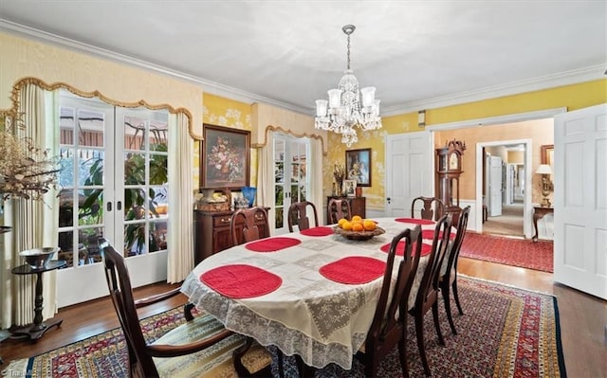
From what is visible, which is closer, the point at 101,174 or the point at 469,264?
the point at 101,174

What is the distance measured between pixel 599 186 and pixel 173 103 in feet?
15.8

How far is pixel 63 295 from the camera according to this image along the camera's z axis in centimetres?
269

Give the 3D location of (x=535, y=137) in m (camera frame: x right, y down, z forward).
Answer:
(4.87, -1.08, 5.77)

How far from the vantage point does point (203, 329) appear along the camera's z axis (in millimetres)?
1444

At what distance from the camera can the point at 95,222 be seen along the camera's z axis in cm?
292

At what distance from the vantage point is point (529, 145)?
19.1 feet

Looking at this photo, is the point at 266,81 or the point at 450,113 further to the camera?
the point at 450,113

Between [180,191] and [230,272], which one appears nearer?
[230,272]

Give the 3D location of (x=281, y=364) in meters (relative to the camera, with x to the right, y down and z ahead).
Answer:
(-0.14, 1.08, 1.68)

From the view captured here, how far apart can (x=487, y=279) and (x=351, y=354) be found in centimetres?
309

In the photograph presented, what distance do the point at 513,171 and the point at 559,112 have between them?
7.99 meters

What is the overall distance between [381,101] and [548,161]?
3.90m

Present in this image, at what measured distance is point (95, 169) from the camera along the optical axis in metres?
2.91

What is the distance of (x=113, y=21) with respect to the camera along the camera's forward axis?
2.31 meters

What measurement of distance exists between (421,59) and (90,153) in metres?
3.68

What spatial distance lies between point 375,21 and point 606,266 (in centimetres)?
341

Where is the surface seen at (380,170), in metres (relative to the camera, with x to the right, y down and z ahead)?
(1.47, -0.36, 5.23)

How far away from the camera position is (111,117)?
3004mm

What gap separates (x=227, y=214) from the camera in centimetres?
352

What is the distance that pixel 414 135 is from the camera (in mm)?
4715

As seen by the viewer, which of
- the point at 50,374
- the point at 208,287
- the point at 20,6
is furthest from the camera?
the point at 20,6

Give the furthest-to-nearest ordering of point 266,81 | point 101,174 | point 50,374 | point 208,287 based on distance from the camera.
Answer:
point 266,81, point 101,174, point 50,374, point 208,287
